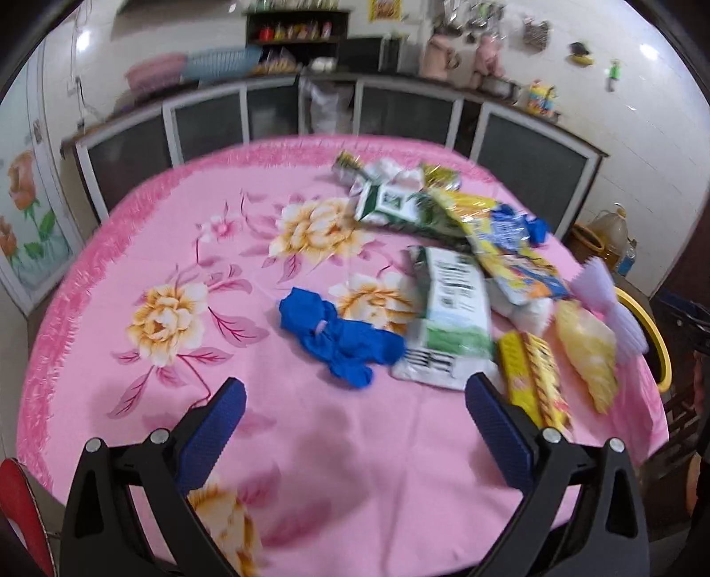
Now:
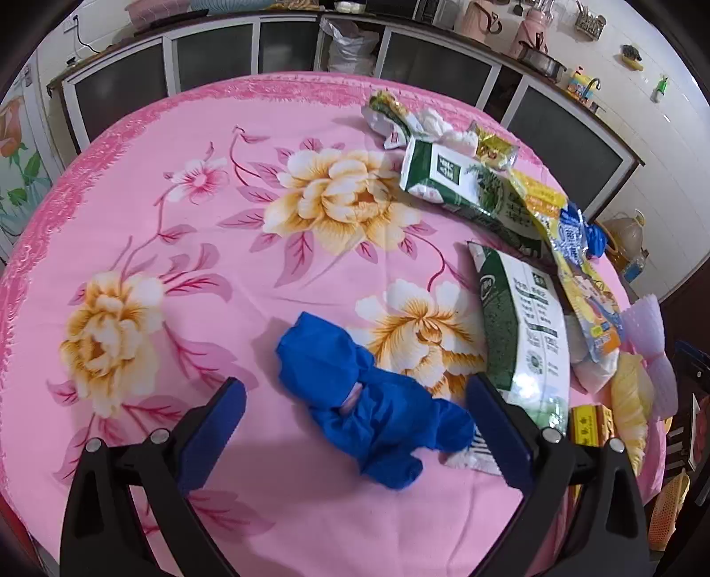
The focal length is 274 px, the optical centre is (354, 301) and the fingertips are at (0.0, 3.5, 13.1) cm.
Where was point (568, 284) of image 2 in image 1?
[485, 257]
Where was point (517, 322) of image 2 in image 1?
[430, 280]
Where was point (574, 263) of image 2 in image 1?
[508, 248]
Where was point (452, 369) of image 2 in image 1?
[394, 320]
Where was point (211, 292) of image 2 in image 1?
[238, 289]
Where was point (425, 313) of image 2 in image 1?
[374, 289]
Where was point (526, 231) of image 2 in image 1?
[457, 232]
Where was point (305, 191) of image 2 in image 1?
[295, 230]
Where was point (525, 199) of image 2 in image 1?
[451, 209]
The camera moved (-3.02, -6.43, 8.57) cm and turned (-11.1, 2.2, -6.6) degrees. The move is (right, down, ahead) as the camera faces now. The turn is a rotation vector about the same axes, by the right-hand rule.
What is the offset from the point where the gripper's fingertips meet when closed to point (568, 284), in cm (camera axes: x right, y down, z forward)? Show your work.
Same point in image 1: (485, 257)
Lens distortion: too large to triangulate
Depth by eye ~ 16.1 cm
Right of the camera ~ 16.3 cm
Down from the camera ~ -1.3 cm
Offset = (right, down, depth) - fingertips = (16.3, -1.3, 16.1) - (0.0, 3.5, 13.1) = (16.3, -4.8, 3.0) cm
Between the fingers? no
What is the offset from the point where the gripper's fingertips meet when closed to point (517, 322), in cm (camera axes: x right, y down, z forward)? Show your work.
Same point in image 1: (430, 280)
Lens distortion: too large to triangulate
Depth by eye ~ 13.6 cm
Right of the camera ~ 9.2 cm
Down from the camera ~ 1.1 cm
Offset = (right, down, depth) - fingertips = (9.2, 1.1, 13.6) - (0.0, 3.5, 13.1) = (9.2, -2.4, 0.5) cm
Between the fingers? no
